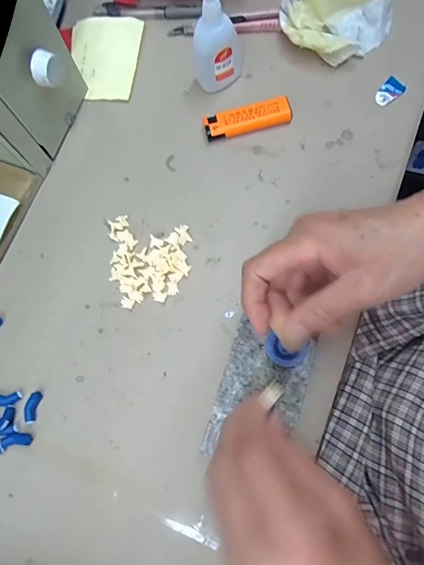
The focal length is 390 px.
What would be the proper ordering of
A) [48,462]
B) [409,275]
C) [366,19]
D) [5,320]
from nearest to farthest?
[409,275] → [48,462] → [5,320] → [366,19]

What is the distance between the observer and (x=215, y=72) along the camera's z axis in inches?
14.33

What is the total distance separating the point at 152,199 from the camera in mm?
361

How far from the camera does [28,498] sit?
0.979 ft

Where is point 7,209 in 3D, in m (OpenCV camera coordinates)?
(-0.181, -0.065, 0.346)

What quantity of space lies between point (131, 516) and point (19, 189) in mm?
291

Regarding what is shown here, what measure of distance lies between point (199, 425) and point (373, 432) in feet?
0.528

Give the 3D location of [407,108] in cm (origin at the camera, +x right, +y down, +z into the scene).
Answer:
(18.1, -16.1, 36.3)

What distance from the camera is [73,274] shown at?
0.348m

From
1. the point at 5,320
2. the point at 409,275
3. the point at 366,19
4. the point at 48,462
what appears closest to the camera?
the point at 409,275

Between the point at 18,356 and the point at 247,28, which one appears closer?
the point at 18,356

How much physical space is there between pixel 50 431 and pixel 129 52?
37.0 centimetres

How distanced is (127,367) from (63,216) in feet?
0.503

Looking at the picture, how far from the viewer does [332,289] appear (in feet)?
0.772

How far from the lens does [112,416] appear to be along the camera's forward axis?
12.24 inches

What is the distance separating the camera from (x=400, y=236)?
0.221 m

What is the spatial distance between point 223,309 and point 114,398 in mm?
114

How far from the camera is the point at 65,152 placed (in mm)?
378

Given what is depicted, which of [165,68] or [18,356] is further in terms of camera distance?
[165,68]

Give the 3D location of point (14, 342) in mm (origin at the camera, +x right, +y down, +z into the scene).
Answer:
(-167, 51, 332)

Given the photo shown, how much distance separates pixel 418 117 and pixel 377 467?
0.319 m

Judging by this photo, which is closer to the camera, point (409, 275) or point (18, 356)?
point (409, 275)

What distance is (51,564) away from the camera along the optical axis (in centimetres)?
28.2
